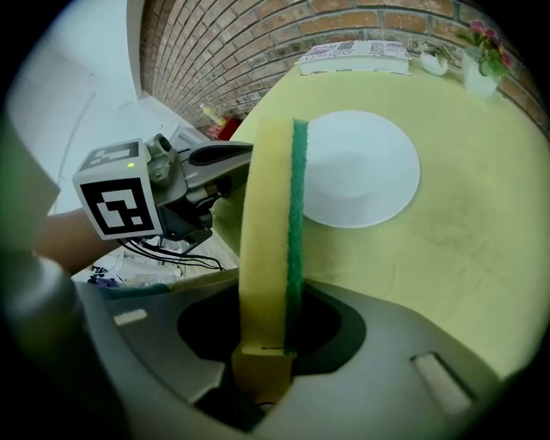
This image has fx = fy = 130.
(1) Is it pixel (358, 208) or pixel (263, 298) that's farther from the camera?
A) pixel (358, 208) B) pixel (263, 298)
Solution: A)
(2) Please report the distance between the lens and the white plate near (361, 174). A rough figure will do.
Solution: 5 inches
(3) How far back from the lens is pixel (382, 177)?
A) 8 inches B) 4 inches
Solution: B)
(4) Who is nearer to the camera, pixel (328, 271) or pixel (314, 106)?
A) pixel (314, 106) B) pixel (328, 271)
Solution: B)
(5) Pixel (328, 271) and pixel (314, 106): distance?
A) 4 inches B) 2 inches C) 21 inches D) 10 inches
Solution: D)
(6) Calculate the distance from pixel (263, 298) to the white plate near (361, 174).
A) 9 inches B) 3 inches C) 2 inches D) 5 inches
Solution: D)
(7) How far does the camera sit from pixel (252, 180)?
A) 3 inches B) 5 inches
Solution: A)
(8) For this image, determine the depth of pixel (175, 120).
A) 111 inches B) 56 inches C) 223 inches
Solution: B)
